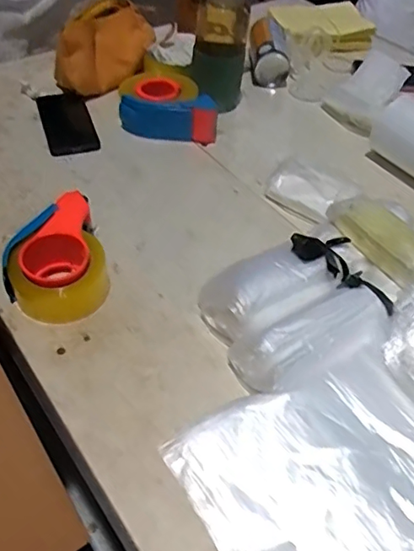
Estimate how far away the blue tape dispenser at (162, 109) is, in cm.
89.8
